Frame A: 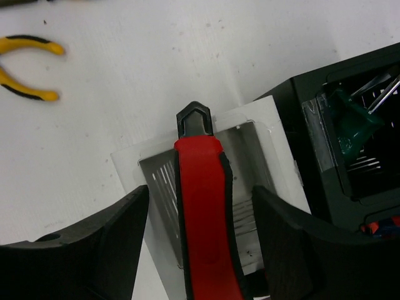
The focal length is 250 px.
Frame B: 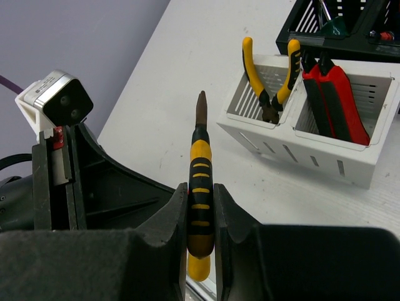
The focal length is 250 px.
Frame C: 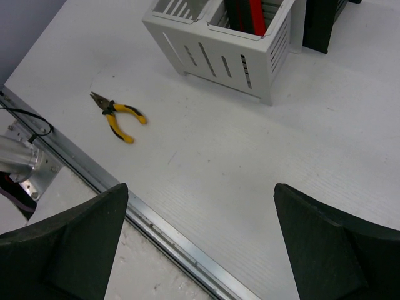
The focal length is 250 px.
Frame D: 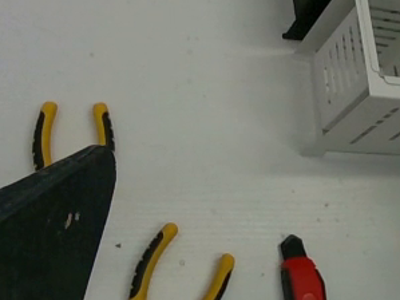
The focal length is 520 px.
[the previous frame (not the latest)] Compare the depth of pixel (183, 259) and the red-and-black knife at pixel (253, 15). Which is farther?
Pixel (183, 259)
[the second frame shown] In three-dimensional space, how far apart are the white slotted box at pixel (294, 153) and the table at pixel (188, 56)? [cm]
About 39.1 cm
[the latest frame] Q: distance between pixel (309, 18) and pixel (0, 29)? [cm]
About 26.3 cm
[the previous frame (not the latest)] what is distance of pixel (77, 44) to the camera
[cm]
About 56.4 cm
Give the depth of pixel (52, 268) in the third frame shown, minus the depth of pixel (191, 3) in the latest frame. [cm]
-42.0 cm
